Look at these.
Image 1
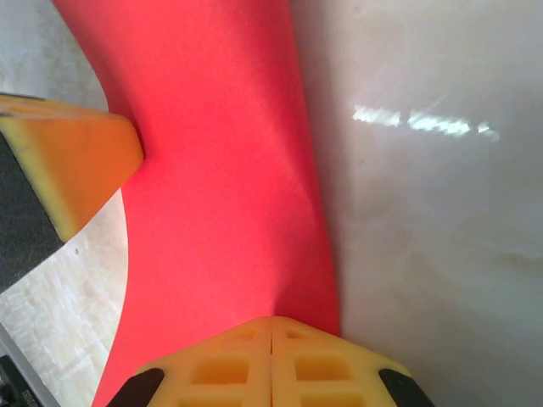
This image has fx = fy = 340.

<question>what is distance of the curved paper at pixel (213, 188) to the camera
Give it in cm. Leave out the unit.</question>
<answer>9.1</answer>
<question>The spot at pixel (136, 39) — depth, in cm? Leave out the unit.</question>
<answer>9.6</answer>
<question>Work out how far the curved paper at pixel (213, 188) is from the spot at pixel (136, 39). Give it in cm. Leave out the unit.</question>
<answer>5.0</answer>
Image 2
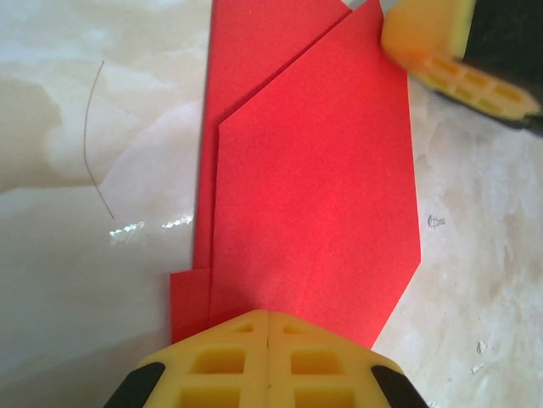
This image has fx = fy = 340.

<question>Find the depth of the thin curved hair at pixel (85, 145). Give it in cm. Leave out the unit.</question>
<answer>7.6</answer>
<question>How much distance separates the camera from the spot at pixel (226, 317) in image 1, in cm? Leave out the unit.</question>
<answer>10.2</answer>
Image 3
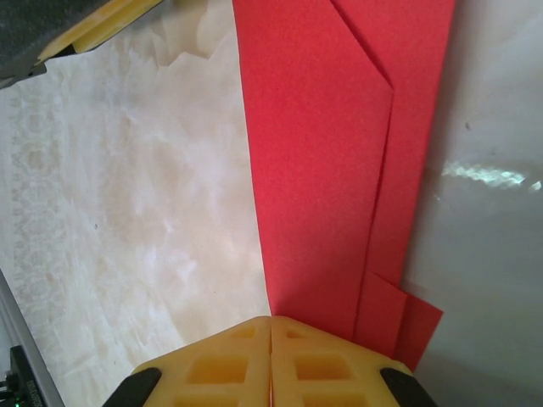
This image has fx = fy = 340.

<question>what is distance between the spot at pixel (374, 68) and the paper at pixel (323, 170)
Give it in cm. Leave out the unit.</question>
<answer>2.5</answer>
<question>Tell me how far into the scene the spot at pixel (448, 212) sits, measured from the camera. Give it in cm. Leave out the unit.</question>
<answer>6.3</answer>
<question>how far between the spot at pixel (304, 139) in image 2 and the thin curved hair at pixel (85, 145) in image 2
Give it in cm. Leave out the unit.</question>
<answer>6.3</answer>
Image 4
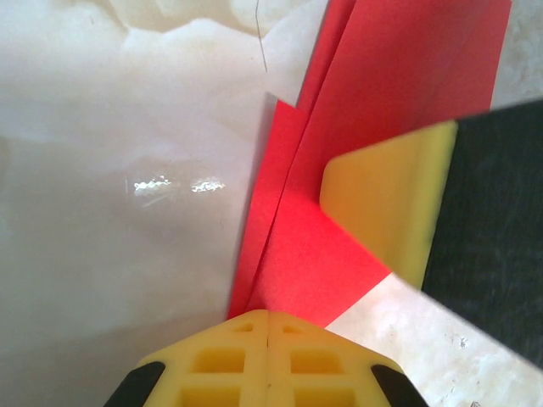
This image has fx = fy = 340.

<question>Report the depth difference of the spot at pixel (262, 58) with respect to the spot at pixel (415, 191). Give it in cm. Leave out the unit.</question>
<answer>2.9</answer>
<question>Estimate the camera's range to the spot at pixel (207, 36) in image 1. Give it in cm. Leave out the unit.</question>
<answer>7.8</answer>
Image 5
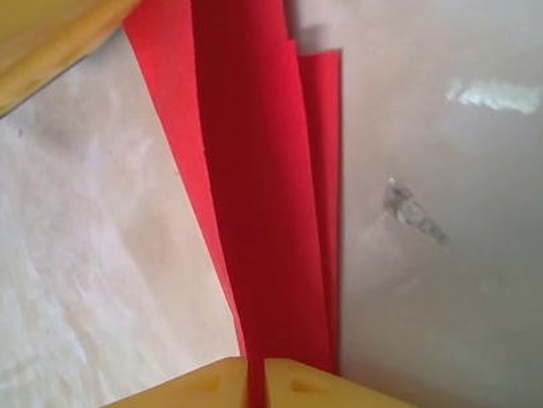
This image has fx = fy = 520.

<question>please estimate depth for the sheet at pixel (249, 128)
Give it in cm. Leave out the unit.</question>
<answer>9.0</answer>
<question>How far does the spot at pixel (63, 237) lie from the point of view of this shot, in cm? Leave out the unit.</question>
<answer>17.9</answer>
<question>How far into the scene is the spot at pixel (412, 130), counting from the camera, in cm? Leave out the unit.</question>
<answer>7.6</answer>
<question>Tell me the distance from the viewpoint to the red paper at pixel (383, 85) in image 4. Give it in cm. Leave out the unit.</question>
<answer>11.2</answer>
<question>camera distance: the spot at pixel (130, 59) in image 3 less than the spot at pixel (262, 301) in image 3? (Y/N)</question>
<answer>N</answer>
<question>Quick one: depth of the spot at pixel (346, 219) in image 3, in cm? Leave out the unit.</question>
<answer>7.7</answer>
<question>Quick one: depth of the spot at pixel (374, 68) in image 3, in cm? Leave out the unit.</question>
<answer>6.9</answer>
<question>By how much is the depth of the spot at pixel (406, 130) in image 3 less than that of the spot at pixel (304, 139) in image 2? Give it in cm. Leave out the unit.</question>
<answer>4.2</answer>
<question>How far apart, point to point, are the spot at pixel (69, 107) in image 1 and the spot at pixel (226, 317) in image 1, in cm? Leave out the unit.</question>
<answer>8.2</answer>
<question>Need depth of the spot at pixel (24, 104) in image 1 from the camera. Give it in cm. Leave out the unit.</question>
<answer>9.4</answer>
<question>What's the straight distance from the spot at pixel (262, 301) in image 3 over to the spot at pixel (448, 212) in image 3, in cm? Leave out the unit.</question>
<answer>5.9</answer>
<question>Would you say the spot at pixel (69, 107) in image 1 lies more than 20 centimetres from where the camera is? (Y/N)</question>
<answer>N</answer>
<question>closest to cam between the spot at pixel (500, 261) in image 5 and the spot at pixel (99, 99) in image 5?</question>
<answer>spot at pixel (500, 261) in image 5</answer>
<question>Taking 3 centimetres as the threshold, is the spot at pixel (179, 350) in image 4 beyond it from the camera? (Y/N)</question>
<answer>Y</answer>
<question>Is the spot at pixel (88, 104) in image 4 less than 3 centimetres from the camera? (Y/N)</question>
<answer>N</answer>
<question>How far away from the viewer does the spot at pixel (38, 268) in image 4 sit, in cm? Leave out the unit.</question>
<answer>6.8</answer>
